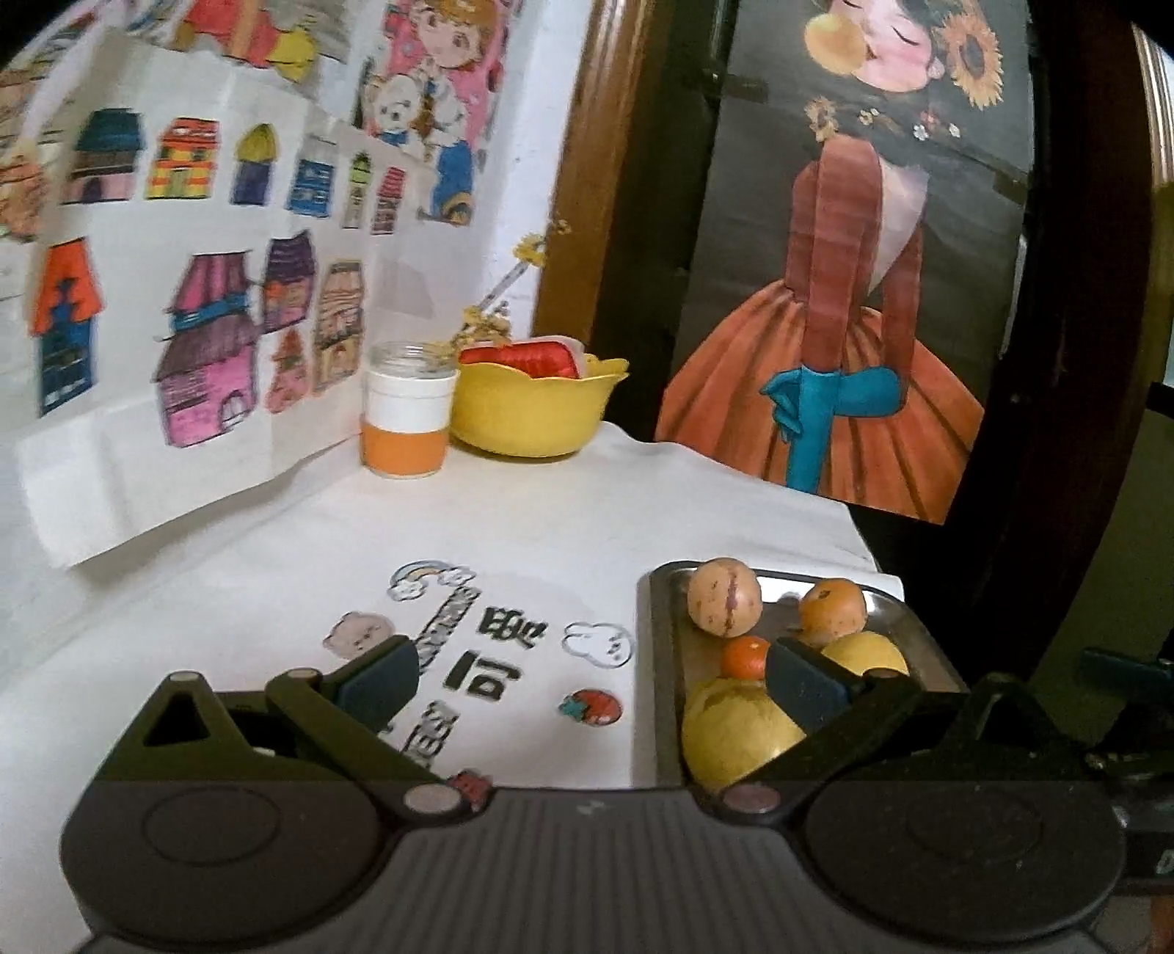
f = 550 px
Q: Viewed from the camera, which direction does the white-and-orange cup @ <409, 385> move if it trades places with the tan round fruit @ <723, 597>: right or left?
A: right
Q: Seen from the camera, does reaching the white-and-orange cup @ <409, 385> from its left put the hand between the tan round fruit @ <723, 597> and the white-and-orange cup @ <409, 385>?
A: no
